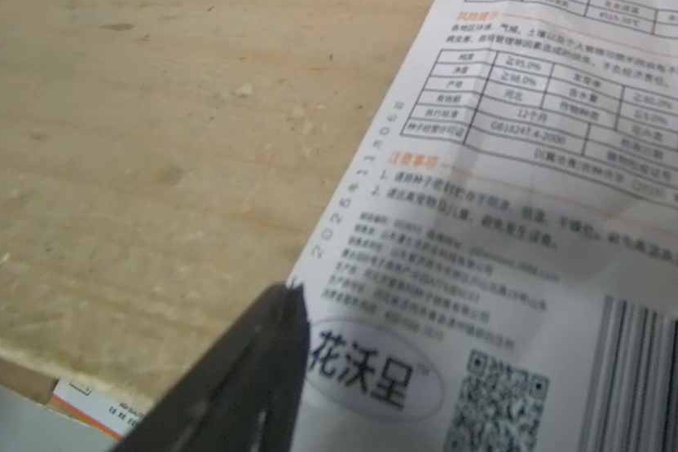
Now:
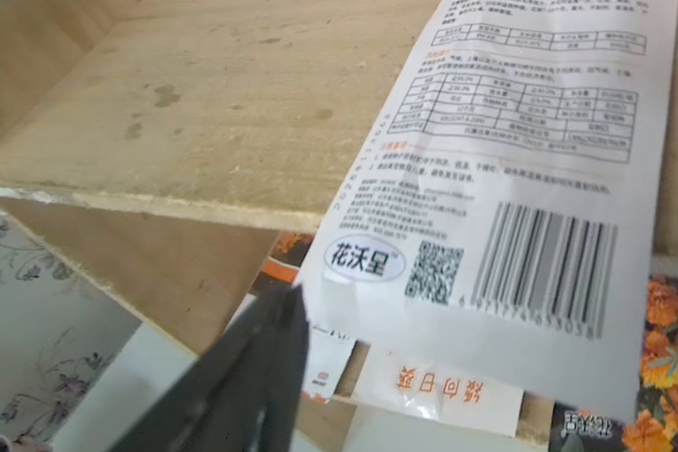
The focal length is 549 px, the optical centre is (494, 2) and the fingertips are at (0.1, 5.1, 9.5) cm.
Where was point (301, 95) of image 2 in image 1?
[140, 132]
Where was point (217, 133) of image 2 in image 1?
out of view
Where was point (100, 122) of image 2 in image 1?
out of view
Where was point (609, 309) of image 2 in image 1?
out of view
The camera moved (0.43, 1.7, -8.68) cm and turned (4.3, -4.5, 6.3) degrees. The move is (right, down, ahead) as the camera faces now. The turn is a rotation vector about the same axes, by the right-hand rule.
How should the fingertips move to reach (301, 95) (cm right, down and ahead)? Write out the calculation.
In image 1: (140, 132)
Lens distortion: small
With the camera's turn undone = (140, 132) rotated by (-4.3, 4.5, -6.3) degrees = (209, 205)
Parallax in y = 205 − 95 = 110 px
Pixels from centre = 205 − 2 = 203 px
Depth = (focal length × move down − pixels from centre × move ahead) ÷ parallax = (549 × 1.7 − 203 × (-8.68)) ÷ 110 = (933.3 − (-1762.04)) ÷ 110 = 2695.34 ÷ 110 = 24.5 cm
Right of the camera ≈ -8.7 cm
Down from the camera ≈ 3.9 cm
From the fingertips = (right, down, depth) − fingertips = (-8.7, 3.9, 24.5) − (0.1, 5.1, 9.5) = (-8.8, -1.2, 15.0) cm
Would the fingertips close on that exact spot? no
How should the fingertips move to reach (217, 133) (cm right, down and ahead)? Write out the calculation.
In image 1: out of view, so can't triangulate
Depth ≈ 24.1 cm
Right of the camera ≈ -12.2 cm
Down from the camera ≈ 5.4 cm
From the fingertips = (right, down, depth) − fingertips = (-12.2, 5.4, 24.1) − (0.1, 5.1, 9.5) = (-12.3, 0.3, 14.6) cm
Would the fingertips close on that exact spot? no
